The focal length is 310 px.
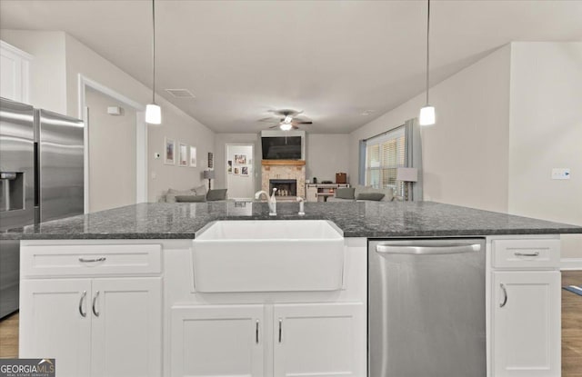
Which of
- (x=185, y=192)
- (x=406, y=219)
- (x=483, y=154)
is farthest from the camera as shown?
(x=185, y=192)

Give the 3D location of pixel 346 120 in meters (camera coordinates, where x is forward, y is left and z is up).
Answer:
(7.75, -1.37, 1.70)

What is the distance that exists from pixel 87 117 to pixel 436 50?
16.7 feet

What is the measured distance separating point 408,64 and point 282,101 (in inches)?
96.7

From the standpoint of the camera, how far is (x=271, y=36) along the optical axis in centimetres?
320

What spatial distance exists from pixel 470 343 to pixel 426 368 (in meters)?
0.24

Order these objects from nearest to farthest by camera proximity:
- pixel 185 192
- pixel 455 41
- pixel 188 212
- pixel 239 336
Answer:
pixel 239 336, pixel 188 212, pixel 455 41, pixel 185 192

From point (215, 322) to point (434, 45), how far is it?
11.6ft

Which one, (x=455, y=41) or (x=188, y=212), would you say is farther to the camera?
(x=455, y=41)

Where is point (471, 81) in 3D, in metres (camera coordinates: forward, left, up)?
(4.07, -2.36, 1.41)

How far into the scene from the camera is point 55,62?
10.2ft

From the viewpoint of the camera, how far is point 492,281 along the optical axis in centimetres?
151

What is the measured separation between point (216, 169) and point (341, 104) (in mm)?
5072

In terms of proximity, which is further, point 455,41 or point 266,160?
point 266,160

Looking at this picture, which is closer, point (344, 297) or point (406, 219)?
point (344, 297)

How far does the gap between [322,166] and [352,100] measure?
445 centimetres

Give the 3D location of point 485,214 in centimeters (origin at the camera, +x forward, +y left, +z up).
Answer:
(203, -127, -17)

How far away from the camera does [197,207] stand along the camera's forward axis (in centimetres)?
245

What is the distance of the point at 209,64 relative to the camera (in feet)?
12.9

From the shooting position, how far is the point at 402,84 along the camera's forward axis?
4855 millimetres

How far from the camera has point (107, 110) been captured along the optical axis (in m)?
5.11

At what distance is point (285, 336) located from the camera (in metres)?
1.44

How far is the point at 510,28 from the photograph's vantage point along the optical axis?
307 centimetres
